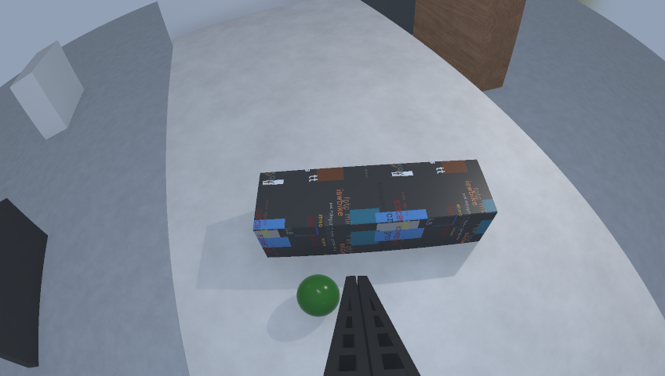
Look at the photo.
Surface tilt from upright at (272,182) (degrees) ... 90 deg
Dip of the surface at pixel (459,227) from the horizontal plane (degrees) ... 90 deg
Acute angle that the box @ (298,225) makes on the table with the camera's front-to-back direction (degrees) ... 88 deg
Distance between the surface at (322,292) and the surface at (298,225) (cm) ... 6.3 cm
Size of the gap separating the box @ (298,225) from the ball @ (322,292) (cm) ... 3.1 cm
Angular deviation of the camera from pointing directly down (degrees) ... 38 deg
